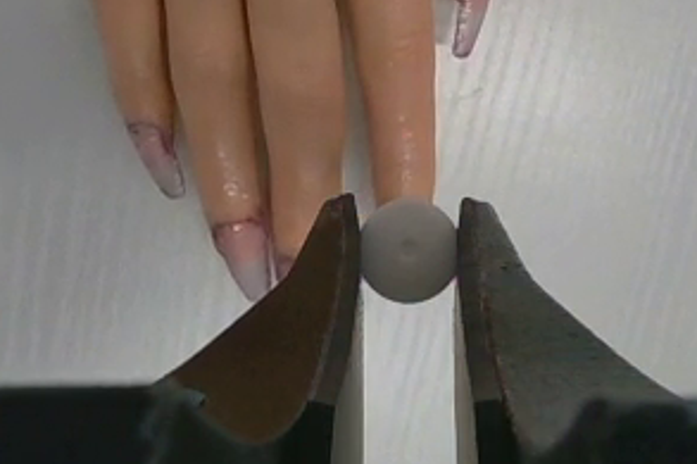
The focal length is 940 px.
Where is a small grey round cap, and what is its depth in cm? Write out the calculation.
Pixel: (407, 236)
Edges: (409, 201), (409, 303)
Size in the image = 303 - 201 = 102 px
True size ~ 1.5 cm
Depth = focal length * true size / size in the image = 940 * 1.5 / 102 = 13.8 cm
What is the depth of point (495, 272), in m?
0.11
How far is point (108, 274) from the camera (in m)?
0.20
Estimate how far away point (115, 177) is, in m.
0.20
